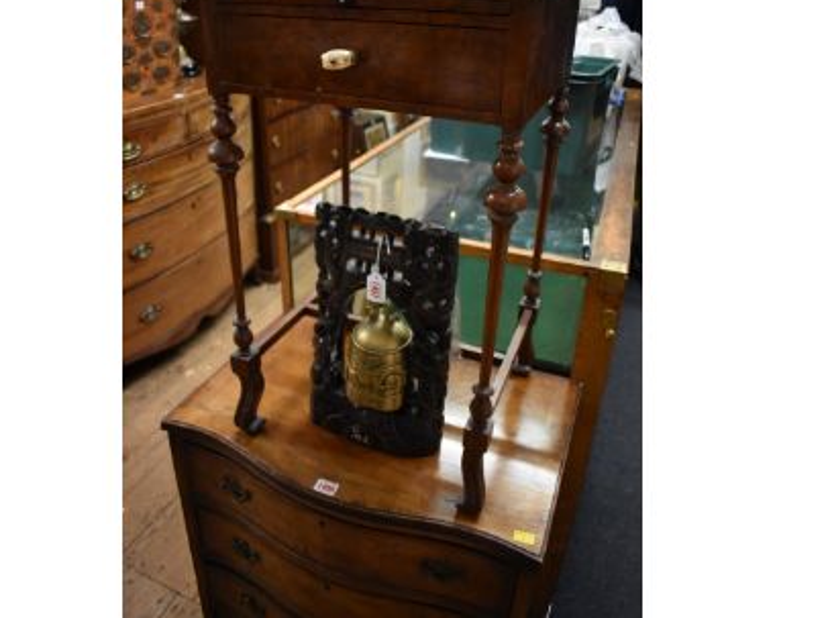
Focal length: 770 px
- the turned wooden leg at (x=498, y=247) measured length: 53.4cm
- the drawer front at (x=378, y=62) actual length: 40.6cm
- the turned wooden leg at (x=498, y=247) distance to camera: 109.6cm
